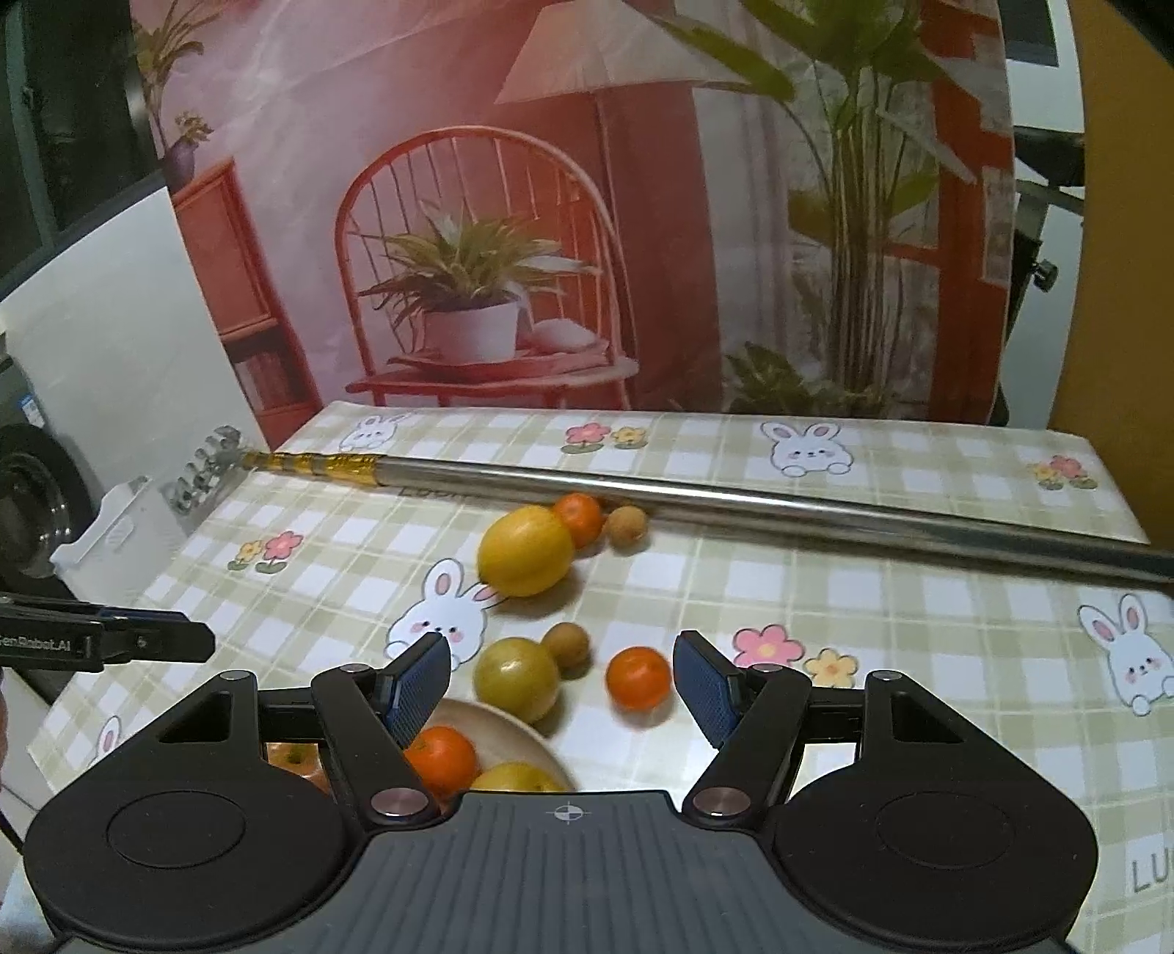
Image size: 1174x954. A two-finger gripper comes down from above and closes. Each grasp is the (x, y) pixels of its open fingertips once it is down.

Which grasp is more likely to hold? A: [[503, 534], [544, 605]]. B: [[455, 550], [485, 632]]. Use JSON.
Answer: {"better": "A", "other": "slips"}

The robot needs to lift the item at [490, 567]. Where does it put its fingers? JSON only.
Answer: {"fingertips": [[467, 595], [584, 535]]}

